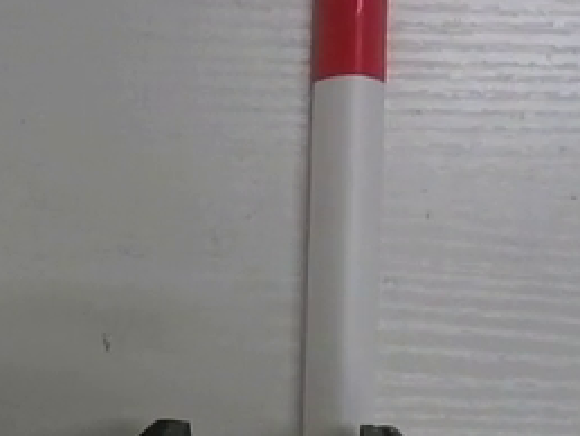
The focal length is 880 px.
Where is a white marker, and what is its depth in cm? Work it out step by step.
Location: (349, 57)
Opposite edges: (310, 240), (379, 242)
Size in the image = √((379 − 310)² + (242 − 240)²) = 69 px
Actual size ≈ 1.3 cm
Depth = focal length × actual size / size in the image = 880 × 1.3 / 69 = 16.6 cm
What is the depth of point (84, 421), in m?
0.165
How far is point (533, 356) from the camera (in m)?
0.170
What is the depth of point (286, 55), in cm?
15.9
